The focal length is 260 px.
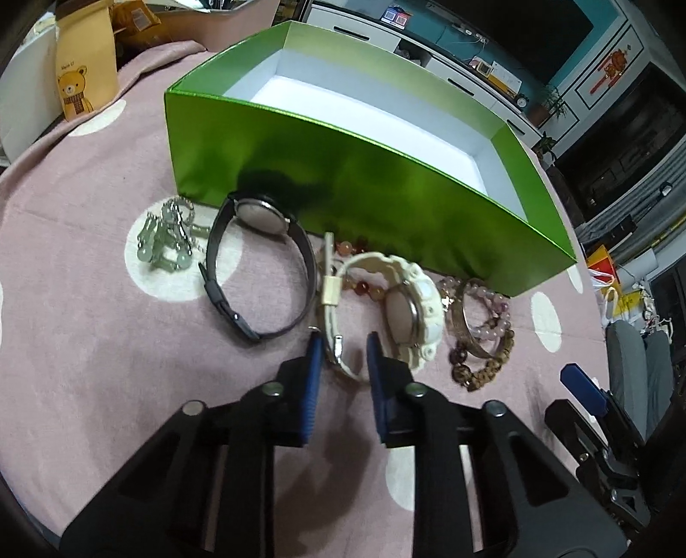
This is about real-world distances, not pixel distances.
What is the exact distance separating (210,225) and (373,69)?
0.755 ft

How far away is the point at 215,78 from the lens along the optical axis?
0.358 feet

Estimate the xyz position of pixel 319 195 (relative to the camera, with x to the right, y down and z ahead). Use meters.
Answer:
(-0.012, -0.038, 0.126)

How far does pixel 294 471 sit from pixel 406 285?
106 millimetres

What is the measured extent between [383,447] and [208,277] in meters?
0.12

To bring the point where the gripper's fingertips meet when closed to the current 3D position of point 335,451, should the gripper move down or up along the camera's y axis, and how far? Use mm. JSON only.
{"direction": "down", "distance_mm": 53}

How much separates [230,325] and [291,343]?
3.1 cm

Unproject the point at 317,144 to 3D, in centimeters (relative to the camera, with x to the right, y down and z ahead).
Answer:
(-1.0, -5.2, 10.0)

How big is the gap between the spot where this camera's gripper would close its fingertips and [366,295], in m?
0.03

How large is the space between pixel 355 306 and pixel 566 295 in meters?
0.32

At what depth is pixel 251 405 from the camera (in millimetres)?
67

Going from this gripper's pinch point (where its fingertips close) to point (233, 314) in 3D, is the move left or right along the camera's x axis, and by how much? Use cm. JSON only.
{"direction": "left", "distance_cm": 4.6}

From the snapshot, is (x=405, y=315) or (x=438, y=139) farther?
(x=438, y=139)

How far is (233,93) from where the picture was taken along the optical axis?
5.83 inches

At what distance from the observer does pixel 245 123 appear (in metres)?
0.09

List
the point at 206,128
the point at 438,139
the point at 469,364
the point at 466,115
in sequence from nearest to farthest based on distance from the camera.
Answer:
the point at 206,128 < the point at 469,364 < the point at 466,115 < the point at 438,139

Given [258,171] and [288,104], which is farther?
[288,104]

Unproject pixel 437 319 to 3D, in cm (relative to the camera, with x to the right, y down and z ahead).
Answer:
(4.3, 2.2, 11.4)

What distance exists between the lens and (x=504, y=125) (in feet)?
0.79

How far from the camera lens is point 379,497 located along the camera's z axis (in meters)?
0.10

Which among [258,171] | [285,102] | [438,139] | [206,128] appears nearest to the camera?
[206,128]

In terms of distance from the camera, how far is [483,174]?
0.27m

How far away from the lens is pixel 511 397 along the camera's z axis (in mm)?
159

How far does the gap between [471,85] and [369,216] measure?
1973 millimetres

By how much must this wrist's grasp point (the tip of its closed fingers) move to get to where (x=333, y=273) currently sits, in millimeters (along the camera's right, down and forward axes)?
(-4, -34, 5)

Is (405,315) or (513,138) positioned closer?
(405,315)

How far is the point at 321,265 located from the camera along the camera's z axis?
142 millimetres
